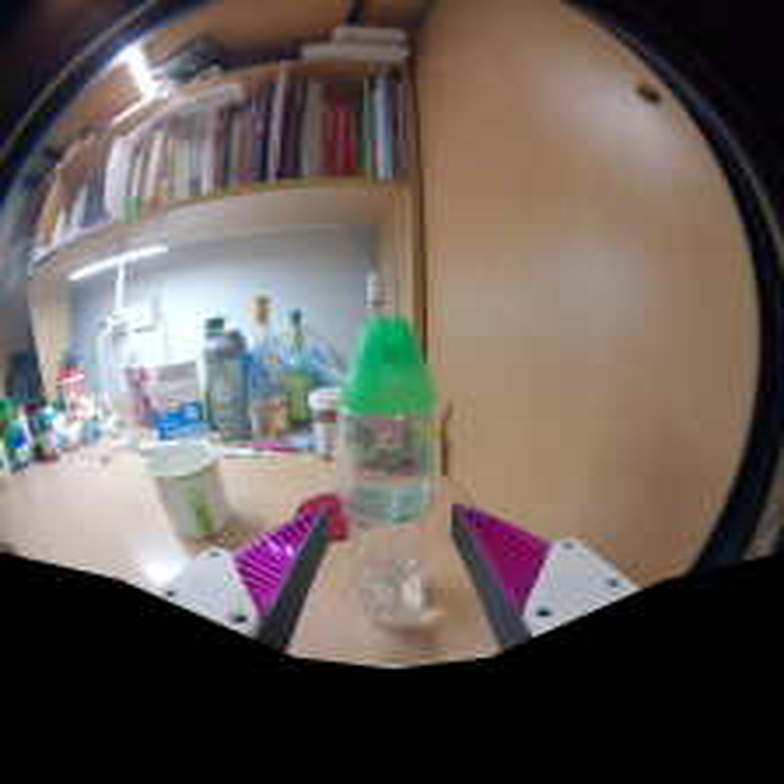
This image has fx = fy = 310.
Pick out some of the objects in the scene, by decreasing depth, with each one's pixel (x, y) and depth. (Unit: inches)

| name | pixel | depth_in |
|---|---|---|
| green glass bottle | [299, 376] | 23.0 |
| clear plastic bottle | [267, 386] | 21.0 |
| white jar | [323, 404] | 18.9 |
| white mug | [187, 477] | 9.9 |
| clear plastic bottle | [386, 439] | 5.9 |

